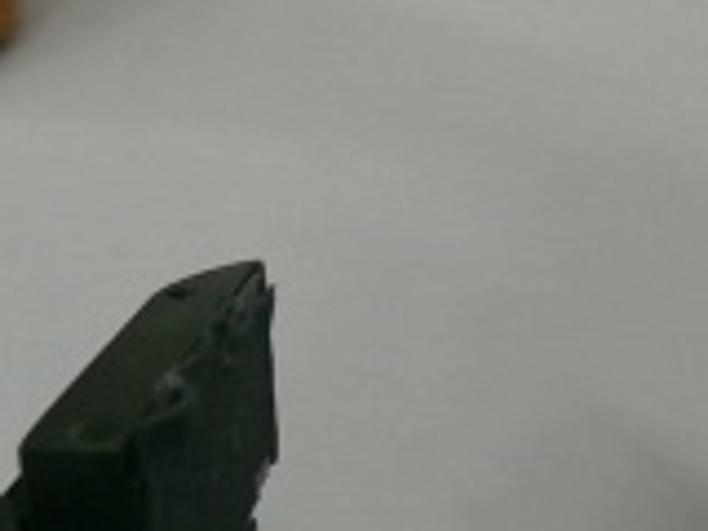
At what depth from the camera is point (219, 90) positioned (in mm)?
192

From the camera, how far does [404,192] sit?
0.545 feet

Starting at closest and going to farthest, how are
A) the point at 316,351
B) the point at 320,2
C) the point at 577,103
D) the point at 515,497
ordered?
the point at 515,497
the point at 316,351
the point at 577,103
the point at 320,2

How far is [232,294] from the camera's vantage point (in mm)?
92

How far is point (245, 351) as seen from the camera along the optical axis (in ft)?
0.296

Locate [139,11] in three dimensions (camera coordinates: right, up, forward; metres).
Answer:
(-0.044, 0.054, 0.213)

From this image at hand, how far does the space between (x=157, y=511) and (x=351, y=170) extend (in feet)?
0.352

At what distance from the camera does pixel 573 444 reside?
132mm

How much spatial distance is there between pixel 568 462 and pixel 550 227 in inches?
1.64

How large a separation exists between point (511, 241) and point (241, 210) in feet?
0.157

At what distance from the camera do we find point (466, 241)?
0.157 meters

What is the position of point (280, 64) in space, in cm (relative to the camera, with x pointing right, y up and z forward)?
(-1.4, 3.9, 19.3)

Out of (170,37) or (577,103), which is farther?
(170,37)

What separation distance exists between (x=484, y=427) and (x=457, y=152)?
0.054m

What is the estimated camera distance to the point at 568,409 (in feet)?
0.444

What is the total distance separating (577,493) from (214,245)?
0.075 meters

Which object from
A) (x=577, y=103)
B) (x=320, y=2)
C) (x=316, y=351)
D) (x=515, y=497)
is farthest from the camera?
(x=320, y=2)

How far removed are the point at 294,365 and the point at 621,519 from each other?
2.14 inches

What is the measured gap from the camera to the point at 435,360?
0.145 m

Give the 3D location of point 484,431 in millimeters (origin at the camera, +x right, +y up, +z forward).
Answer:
(19, -24, 136)

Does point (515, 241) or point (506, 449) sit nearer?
point (506, 449)

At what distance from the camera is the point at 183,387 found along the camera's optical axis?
0.253 ft
